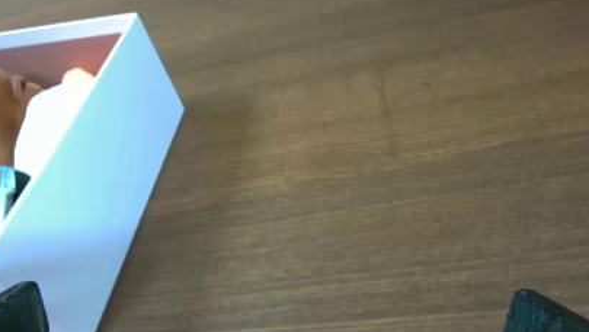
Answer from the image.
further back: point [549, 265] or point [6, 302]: point [549, 265]
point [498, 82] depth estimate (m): 0.32
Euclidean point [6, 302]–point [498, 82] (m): 0.32
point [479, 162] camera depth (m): 0.28
